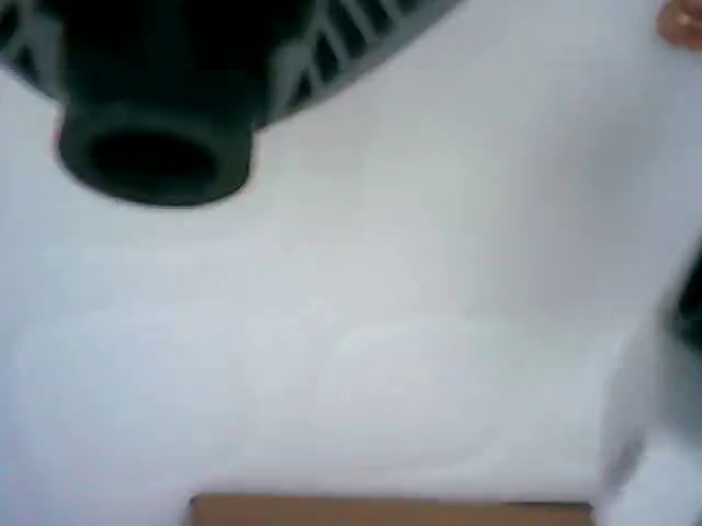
1. distance from camera to the point at column 597, row 475? Write numbers in words.
Seven inches
